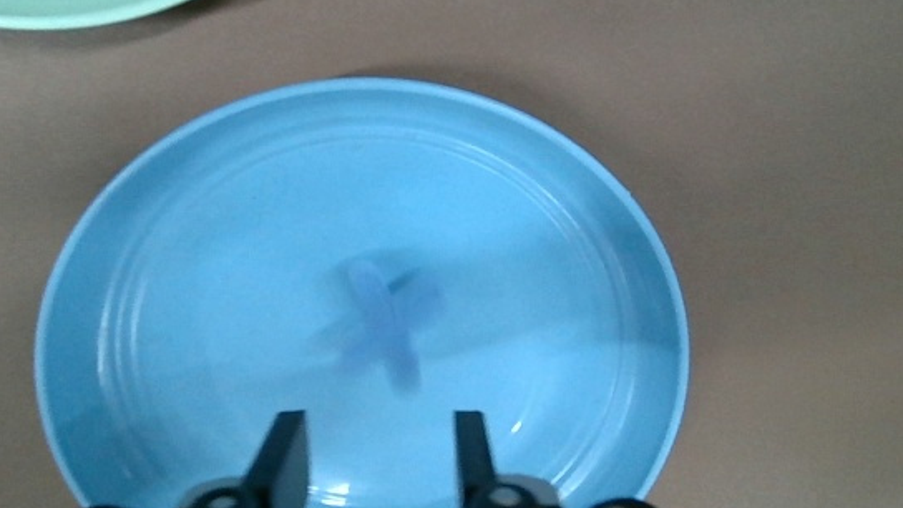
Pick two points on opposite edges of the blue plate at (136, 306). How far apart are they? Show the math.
Actual size ≈ 19.7 cm
Edge pixels: (35, 341), (689, 341)
Size in pixels = 689 - 35 = 654 px
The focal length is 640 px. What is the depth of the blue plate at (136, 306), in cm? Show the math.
Distance = focal length · actual size / size in pixels = 640 · 19.7 / 654 = 19.3 cm
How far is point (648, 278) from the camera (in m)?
0.197
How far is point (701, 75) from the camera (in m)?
0.201
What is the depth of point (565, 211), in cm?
19.8
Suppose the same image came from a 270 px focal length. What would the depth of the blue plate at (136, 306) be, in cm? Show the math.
Distance = focal length · actual size / size in pixels = 270 · 19.7 / 654 = 8.1 cm
